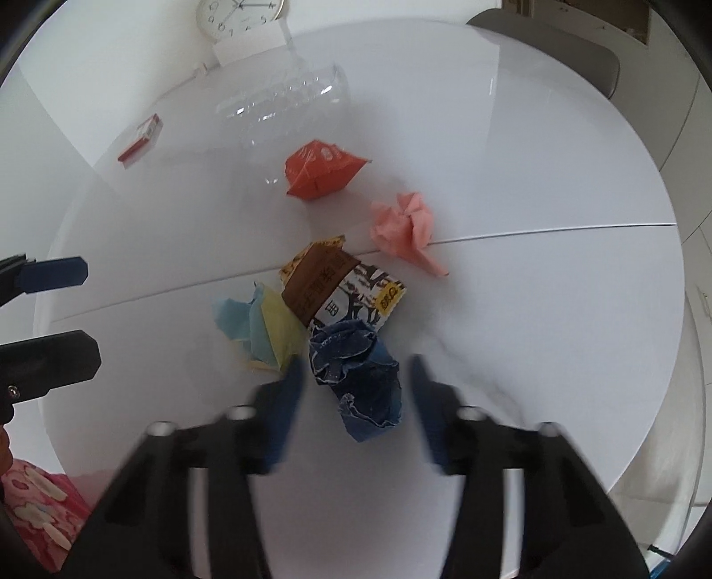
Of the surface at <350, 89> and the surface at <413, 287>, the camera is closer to the surface at <413, 287>.
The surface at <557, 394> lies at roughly 4.4 inches from the camera.
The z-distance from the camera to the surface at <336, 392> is 4.3 inches.
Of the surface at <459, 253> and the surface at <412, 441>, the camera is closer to the surface at <412, 441>.
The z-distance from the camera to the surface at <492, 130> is 7.8 inches.
